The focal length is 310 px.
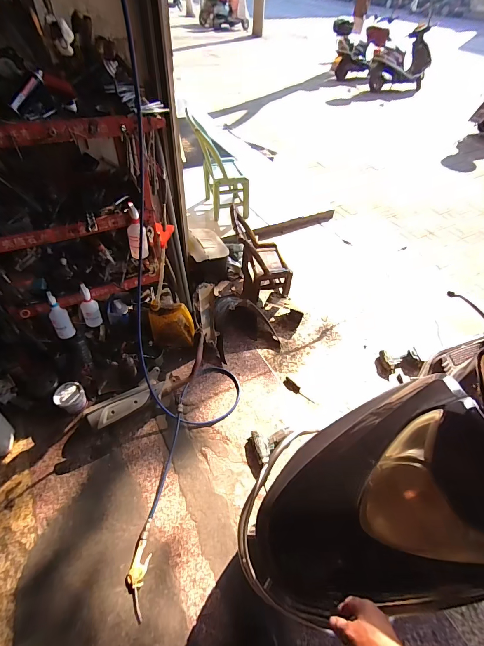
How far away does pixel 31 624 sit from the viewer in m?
0.971

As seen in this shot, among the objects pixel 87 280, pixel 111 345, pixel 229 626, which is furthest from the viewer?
pixel 111 345

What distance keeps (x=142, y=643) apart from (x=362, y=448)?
91.2cm

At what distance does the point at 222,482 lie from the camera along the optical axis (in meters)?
1.251

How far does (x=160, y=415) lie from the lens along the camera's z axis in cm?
140.9

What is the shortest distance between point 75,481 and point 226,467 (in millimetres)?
598

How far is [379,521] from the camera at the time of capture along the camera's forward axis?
71.0 centimetres

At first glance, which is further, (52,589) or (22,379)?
(22,379)

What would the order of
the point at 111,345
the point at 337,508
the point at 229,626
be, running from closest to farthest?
the point at 337,508, the point at 229,626, the point at 111,345

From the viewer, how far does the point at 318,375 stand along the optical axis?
1610 mm

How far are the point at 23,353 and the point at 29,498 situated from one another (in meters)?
0.572

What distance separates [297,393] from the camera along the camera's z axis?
5.010 feet

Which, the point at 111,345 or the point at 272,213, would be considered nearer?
the point at 111,345

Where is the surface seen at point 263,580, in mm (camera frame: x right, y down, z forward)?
(52, 620, 754)

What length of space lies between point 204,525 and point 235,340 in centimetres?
85.4

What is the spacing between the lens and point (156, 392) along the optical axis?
1.370 m

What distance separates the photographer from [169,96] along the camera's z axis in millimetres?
1241

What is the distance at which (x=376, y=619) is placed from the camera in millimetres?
459

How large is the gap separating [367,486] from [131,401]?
98.9cm

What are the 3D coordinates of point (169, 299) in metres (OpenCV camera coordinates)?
(-0.395, -0.129, 1.707)

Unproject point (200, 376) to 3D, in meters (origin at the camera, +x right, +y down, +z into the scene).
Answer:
(-0.207, 0.267, 1.562)

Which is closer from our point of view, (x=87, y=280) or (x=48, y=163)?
(x=48, y=163)

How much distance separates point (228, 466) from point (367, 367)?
0.880m
